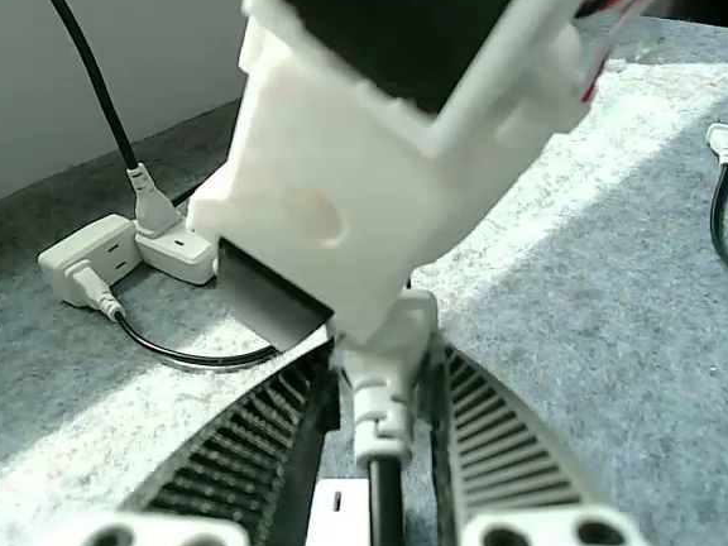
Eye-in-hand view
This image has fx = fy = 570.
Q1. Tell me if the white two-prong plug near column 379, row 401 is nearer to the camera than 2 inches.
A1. No

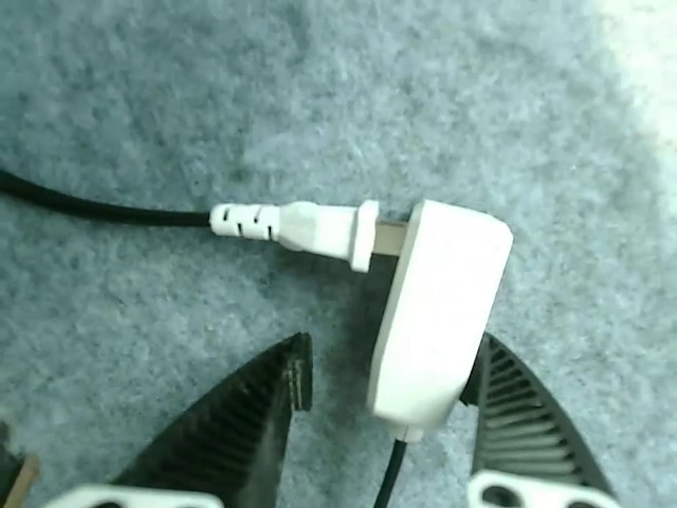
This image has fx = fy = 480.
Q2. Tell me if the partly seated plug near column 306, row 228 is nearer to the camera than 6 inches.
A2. Yes

